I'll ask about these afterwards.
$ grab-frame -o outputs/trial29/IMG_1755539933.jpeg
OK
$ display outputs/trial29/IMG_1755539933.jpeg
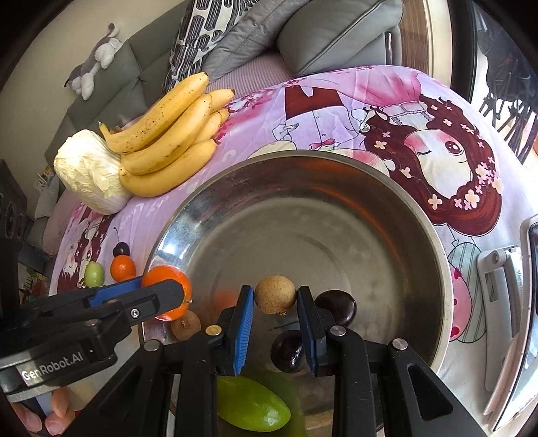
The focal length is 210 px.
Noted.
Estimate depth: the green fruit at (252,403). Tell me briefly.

Depth: 9.4cm.

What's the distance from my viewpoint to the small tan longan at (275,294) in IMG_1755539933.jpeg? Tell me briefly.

It's about 11.4cm away.

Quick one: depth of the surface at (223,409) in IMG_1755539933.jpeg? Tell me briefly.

Its depth is about 9.4cm.

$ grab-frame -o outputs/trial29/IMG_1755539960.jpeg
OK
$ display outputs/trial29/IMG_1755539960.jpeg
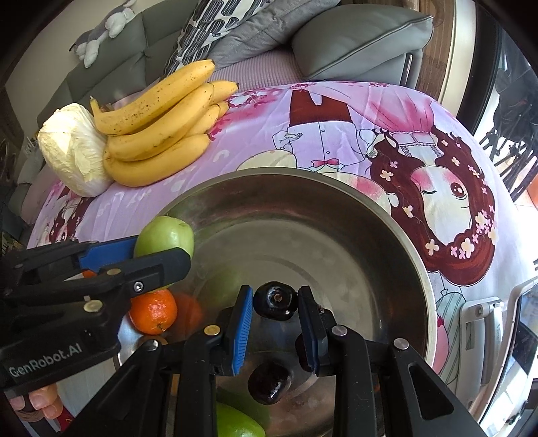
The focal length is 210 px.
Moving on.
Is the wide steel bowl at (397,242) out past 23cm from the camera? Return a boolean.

false

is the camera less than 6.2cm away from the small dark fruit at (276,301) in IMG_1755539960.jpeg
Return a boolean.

false

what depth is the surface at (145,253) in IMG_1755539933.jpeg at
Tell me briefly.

Close to 22.1cm.

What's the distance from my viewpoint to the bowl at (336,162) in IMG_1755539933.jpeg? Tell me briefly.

14.1cm from the camera.

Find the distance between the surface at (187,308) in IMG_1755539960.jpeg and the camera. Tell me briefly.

Roughly 15.0cm from the viewpoint.

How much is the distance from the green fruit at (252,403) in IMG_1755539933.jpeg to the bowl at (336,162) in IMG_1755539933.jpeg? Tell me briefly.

Just about 17.3cm.

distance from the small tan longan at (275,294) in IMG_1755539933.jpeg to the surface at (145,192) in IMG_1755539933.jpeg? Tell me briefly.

Best guess: 25.7cm.

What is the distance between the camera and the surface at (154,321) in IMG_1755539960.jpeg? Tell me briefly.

Around 12.2cm.

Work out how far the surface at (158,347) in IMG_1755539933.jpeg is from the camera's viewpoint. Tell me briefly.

6.3cm or so.

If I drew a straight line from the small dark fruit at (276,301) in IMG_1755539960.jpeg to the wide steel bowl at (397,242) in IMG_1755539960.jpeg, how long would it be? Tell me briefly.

My estimate is 8.2cm.

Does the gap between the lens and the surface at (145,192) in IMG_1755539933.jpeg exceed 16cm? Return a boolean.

true

